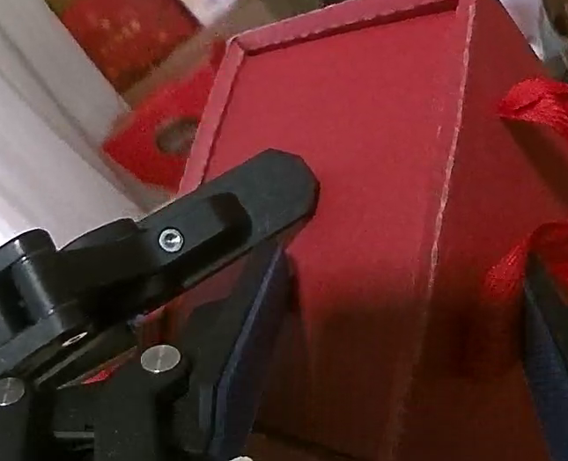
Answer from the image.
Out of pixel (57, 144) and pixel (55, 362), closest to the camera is pixel (55, 362).
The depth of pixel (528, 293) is 0.10m.
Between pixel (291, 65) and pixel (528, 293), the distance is 0.10m.
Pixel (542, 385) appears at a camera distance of 0.09m.
